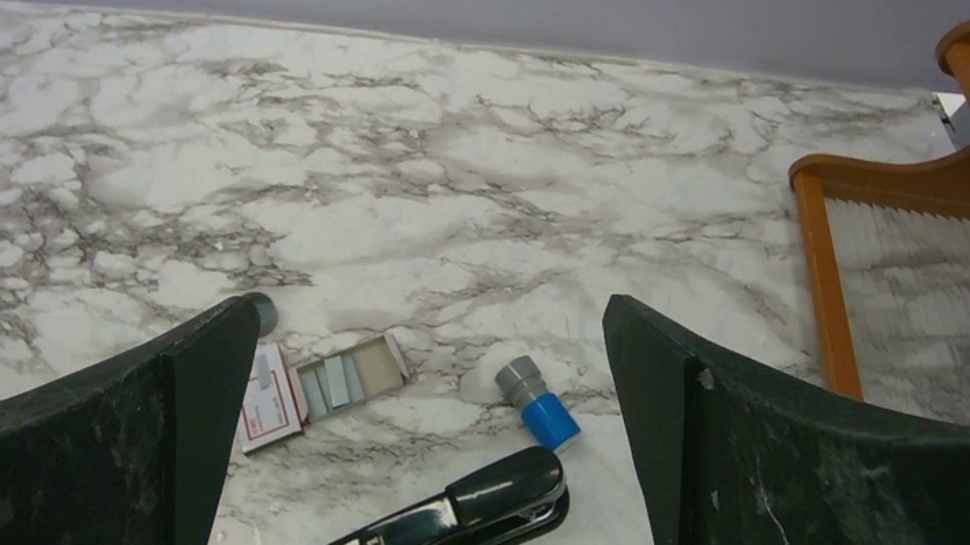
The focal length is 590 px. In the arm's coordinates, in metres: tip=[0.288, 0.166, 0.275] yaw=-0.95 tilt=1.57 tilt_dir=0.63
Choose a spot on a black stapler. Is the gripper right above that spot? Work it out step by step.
Black stapler: pixel (503, 506)
Going straight down, the gripper lands at: (447, 528)
Error right in the picture ~ 0.031 m
Error up in the picture ~ 0.010 m
Picture right, in the arm's axes = (cos(yaw), sin(yaw)) = (cos(-0.95), sin(-0.95)) = (0.582, -0.813)
Picture up, in the arm's axes = (-sin(yaw), cos(yaw)) = (0.813, 0.582)
Move = error right * picture right + error up * picture up = 0.031 * (0.582, -0.813) + 0.010 * (0.813, 0.582) = (0.026, -0.019) m
Goal = tip + move = (0.288, 0.166) + (0.026, -0.019) = (0.314, 0.147) m
Length of the move = sqrt(0.026**2 + (-0.019)**2) = 0.032 m
Lined up (within 0.02 m)? 0.032 >= 0.02, so no
